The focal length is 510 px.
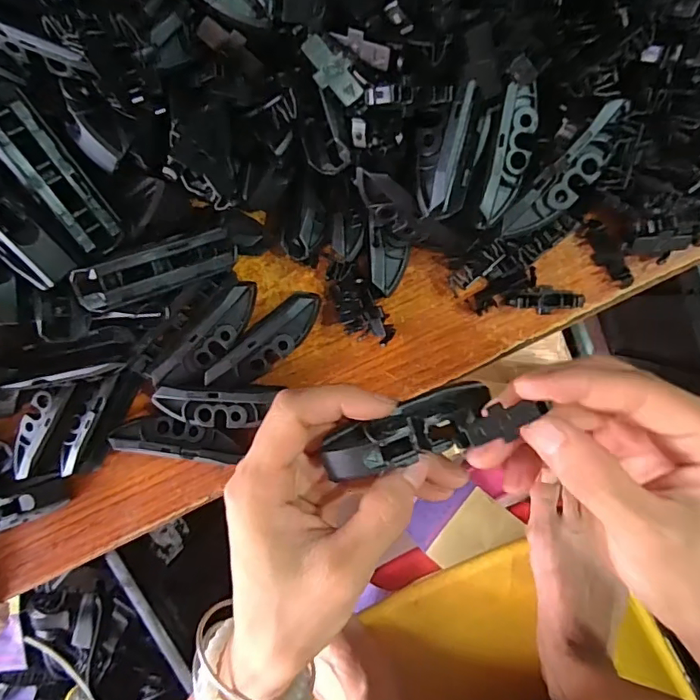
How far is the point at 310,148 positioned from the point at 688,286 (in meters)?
0.507

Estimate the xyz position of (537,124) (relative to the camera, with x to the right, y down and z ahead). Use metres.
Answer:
(0.079, -0.096, 0.217)

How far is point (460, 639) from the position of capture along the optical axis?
47.6 cm

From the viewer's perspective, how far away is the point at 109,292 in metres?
0.218

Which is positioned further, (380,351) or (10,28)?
(380,351)

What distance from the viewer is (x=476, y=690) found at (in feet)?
1.534

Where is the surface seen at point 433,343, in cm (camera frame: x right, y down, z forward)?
(4.3, -0.4, 26.3)

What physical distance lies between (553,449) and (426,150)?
12.5 cm

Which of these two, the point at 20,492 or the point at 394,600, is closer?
the point at 20,492

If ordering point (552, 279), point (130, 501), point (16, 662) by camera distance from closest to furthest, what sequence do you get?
1. point (552, 279)
2. point (130, 501)
3. point (16, 662)

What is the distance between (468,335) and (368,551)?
0.123 m

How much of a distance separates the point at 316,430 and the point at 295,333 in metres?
0.059

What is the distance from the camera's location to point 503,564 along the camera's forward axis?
0.480 meters

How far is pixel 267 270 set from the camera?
267 mm

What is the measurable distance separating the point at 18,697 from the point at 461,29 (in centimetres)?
87.9

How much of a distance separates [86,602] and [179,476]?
491mm

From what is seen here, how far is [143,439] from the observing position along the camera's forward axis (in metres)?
0.256

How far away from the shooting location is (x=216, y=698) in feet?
0.728

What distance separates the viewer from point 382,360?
0.266 m

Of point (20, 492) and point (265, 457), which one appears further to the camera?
point (20, 492)

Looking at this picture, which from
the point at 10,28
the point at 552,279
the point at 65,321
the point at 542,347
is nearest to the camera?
the point at 10,28

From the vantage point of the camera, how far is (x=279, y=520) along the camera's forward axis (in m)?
0.190

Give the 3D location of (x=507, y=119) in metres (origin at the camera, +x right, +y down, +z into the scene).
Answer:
(0.065, -0.096, 0.212)
